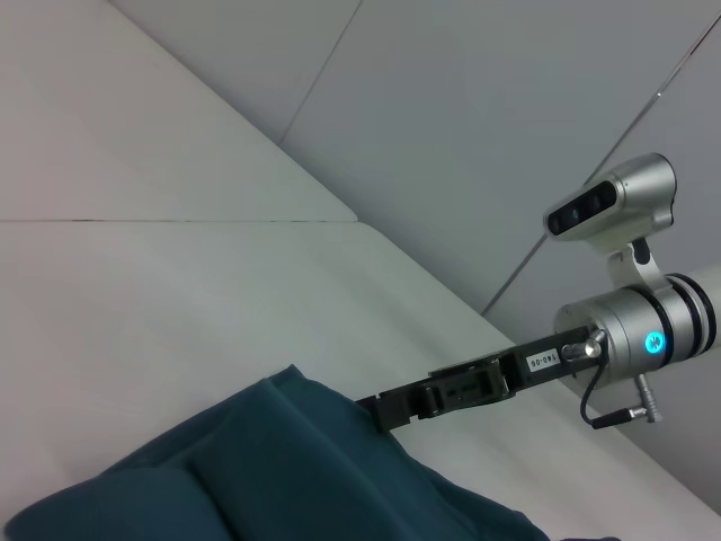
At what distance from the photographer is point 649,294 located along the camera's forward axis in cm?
47.2

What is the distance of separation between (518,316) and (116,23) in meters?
0.723

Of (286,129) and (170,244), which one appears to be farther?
(286,129)

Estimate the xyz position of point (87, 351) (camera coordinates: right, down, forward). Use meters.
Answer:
(-0.150, 0.043, 0.389)

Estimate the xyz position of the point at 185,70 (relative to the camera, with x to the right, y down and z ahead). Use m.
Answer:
(-0.251, -0.306, 1.033)

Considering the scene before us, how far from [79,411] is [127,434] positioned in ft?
0.086

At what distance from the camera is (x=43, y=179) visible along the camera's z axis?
0.522m

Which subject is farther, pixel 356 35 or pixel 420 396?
pixel 356 35

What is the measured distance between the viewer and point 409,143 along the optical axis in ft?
2.979

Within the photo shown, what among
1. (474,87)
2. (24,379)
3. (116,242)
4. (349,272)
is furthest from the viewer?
(474,87)

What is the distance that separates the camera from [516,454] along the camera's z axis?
23.09 inches

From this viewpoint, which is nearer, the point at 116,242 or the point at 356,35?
the point at 116,242

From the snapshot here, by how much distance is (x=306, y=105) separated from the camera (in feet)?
3.196

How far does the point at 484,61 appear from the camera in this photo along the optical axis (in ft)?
2.791

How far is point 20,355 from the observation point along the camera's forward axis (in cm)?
35.8

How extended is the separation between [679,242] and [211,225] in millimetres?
513

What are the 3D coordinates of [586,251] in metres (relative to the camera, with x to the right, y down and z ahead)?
(0.275, -0.028, 0.816)

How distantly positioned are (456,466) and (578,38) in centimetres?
53.5

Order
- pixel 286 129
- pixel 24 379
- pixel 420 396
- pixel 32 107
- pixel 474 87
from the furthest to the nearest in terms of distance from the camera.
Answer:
pixel 286 129, pixel 474 87, pixel 32 107, pixel 420 396, pixel 24 379

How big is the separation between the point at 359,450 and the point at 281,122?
0.669m

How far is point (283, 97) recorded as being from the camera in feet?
3.251

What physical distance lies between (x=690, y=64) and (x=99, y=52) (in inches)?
27.21

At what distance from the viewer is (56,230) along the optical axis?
1.562ft
